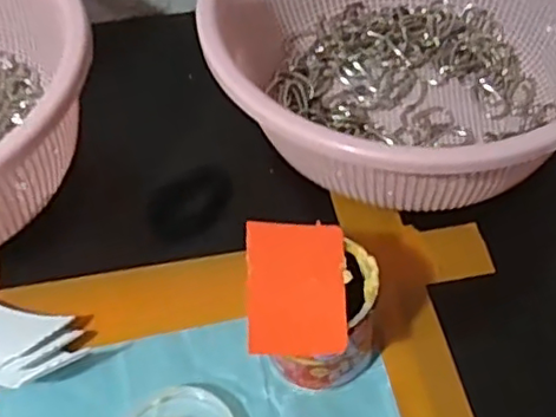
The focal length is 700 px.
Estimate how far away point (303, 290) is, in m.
0.365
